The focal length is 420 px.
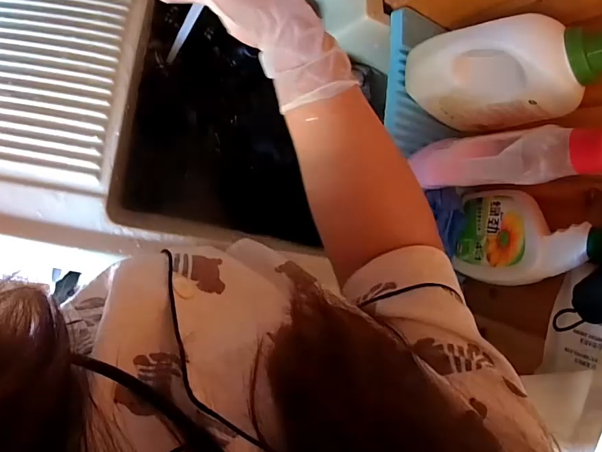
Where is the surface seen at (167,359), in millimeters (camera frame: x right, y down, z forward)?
(-73, 78, 226)

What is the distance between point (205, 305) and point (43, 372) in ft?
0.419

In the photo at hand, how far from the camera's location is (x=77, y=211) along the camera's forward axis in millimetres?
383

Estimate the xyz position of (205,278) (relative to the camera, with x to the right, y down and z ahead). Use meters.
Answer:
(-0.066, 0.037, 0.288)

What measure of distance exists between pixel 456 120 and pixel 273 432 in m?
0.461

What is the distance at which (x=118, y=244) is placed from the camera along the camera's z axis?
1.314ft

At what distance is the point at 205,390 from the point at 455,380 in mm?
137

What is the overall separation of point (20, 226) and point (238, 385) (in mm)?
303

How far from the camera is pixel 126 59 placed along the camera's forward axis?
413mm

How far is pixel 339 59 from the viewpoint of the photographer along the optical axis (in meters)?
0.290

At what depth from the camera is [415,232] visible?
1.047 ft

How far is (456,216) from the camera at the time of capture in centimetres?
55.4

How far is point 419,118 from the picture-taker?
0.529 meters

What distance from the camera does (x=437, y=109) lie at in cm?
51.8

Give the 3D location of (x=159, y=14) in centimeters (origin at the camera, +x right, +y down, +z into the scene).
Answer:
(-18.1, -30.0, 51.3)

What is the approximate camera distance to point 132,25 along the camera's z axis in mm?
419
